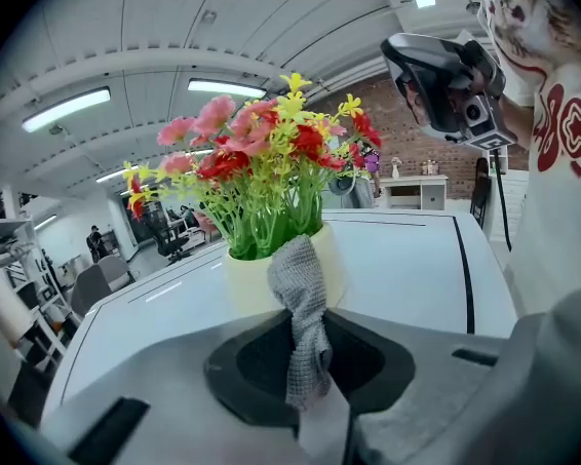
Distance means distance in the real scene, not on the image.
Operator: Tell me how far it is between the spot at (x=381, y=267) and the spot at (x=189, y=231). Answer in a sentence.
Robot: The spot at (x=381, y=267) and the spot at (x=189, y=231) sit about 4462 millimeters from each other.
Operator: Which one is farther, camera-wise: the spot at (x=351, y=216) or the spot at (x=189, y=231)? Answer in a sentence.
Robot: Depth comparison of the spot at (x=351, y=216) and the spot at (x=189, y=231): the farther is the spot at (x=189, y=231).
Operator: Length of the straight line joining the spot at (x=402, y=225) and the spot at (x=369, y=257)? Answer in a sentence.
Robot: The distance of the spot at (x=402, y=225) from the spot at (x=369, y=257) is about 153 millimeters.
